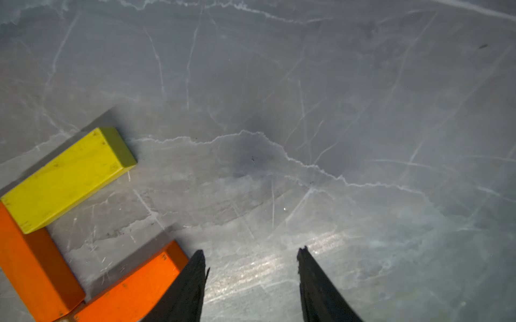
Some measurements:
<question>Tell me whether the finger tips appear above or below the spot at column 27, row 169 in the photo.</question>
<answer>Below</answer>
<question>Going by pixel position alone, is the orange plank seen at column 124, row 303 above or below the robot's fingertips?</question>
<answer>Below</answer>
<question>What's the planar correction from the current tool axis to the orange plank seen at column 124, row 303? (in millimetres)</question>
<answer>93 millimetres to the left / 59 millimetres down</answer>
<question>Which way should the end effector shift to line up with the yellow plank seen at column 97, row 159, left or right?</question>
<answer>Left</answer>
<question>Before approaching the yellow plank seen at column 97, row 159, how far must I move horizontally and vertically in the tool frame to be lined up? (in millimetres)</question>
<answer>102 millimetres to the left / 34 millimetres up</answer>
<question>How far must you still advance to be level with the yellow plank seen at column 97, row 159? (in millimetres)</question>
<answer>Approximately 41 millimetres</answer>
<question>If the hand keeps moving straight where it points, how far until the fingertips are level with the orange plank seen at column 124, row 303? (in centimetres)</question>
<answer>Approximately 1.0 centimetres</answer>
